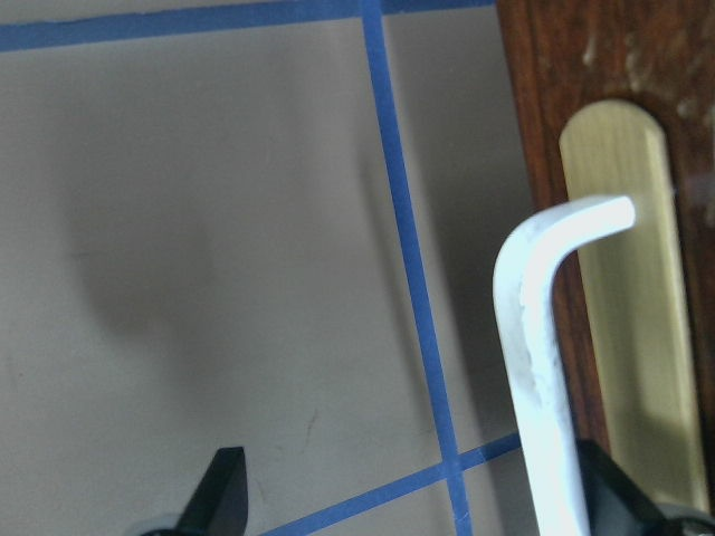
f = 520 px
Measured from the camera, the spot at pixel (375, 365) is 28.6 centimeters away.
In the real scene, the spot at pixel (660, 261) and the spot at pixel (375, 365) are separated by 18.0 centimeters, point to point.
From the viewpoint of this photo, the spot at pixel (612, 343) is 15.0 centimeters away.
The nearer to the camera, of the spot at pixel (418, 325) and the spot at pixel (66, 93), is the spot at pixel (66, 93).
For the spot at pixel (660, 261) versus the spot at pixel (316, 149), the deeper object is the spot at pixel (316, 149).
The distance from the camera to the spot at pixel (373, 18) is 25.6 centimeters.
The straight-line distance between the spot at pixel (66, 93) and the spot at pixel (373, 18) is 14.3 centimeters.
